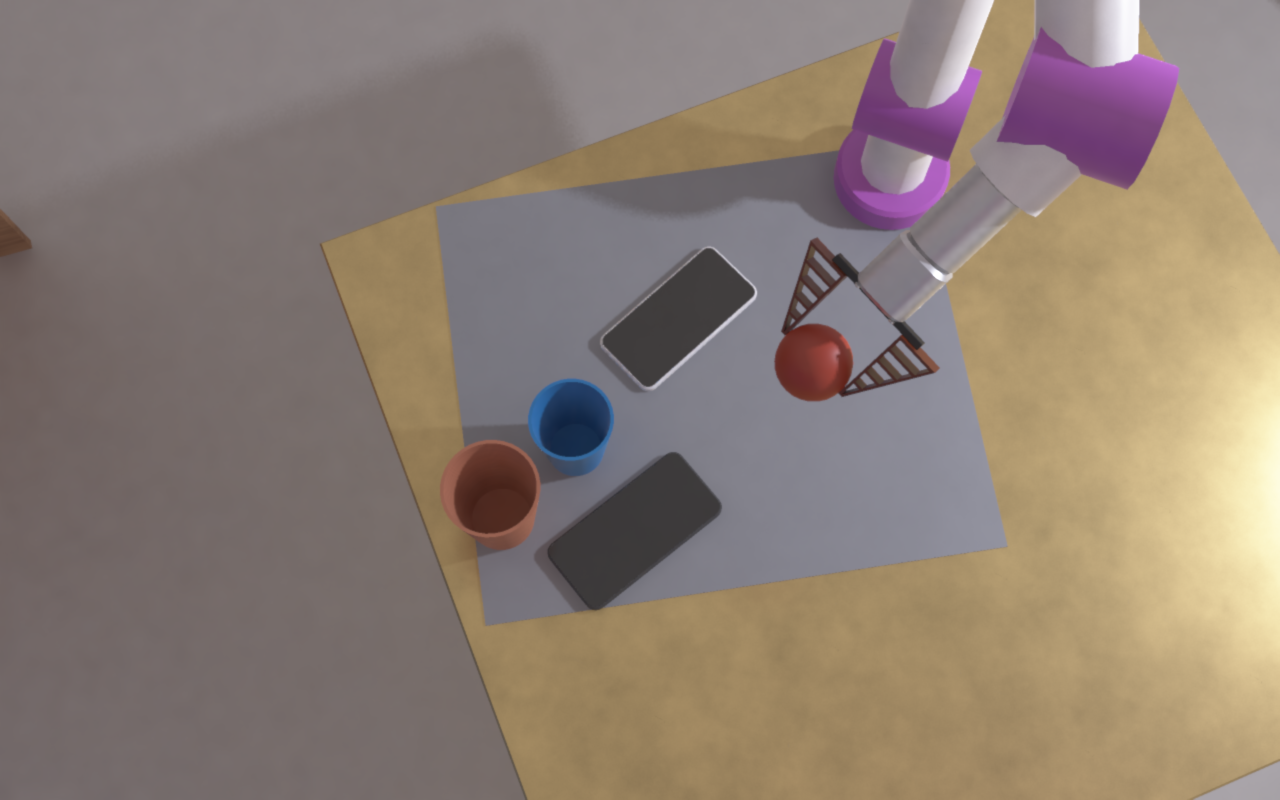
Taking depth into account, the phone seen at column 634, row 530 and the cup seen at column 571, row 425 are 0.12 m apart.
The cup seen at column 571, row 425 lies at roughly 1.35 m from the camera.
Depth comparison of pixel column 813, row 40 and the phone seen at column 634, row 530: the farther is pixel column 813, row 40.
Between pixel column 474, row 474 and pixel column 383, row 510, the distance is 0.85 m.
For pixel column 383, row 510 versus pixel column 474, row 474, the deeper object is pixel column 383, row 510.
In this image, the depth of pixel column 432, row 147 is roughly 2.29 m.
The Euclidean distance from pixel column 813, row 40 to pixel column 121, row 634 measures 1.38 m.
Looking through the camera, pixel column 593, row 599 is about 1.30 m away.
